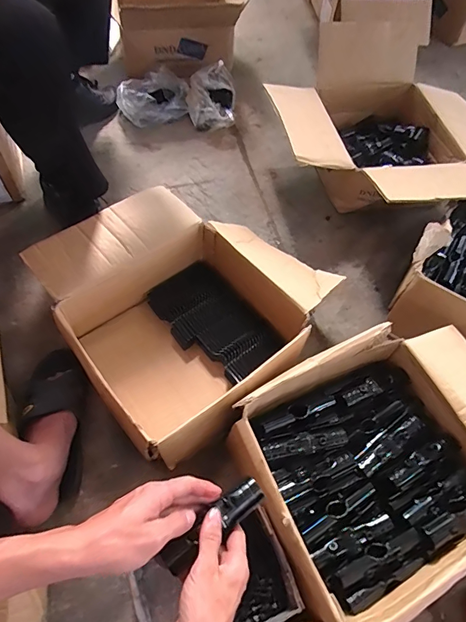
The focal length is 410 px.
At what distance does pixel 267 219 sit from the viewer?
0.970 meters

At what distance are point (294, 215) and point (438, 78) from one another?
80.0 cm

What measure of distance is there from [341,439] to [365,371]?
0.143m

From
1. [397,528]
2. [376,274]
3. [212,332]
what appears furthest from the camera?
[376,274]

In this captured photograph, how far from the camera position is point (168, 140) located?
1091mm

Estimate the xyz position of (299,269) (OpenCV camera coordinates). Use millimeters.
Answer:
(128, -79, 784)

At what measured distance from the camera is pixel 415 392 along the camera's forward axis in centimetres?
70.6

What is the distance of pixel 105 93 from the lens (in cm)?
108.9

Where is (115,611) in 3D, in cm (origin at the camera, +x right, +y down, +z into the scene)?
(-16.4, 42.0, 57.5)

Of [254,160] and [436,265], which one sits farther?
[254,160]

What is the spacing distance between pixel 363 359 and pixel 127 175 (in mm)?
715

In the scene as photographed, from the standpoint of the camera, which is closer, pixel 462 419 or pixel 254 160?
pixel 462 419

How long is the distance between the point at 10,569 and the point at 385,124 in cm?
115.9

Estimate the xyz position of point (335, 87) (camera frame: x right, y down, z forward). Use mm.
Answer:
(267, -579, 1066)

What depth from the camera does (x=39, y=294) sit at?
32.44 inches

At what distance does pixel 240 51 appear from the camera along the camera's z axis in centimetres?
130.4

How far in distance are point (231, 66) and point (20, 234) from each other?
2.663ft

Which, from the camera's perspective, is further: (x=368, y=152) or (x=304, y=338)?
(x=368, y=152)

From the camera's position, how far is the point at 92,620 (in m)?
0.568

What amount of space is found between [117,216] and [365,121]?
2.369ft

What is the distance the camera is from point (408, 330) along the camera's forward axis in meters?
0.778

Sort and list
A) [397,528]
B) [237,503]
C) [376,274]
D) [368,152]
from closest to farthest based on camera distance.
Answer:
1. [237,503]
2. [397,528]
3. [376,274]
4. [368,152]

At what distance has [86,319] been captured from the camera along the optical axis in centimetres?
72.6
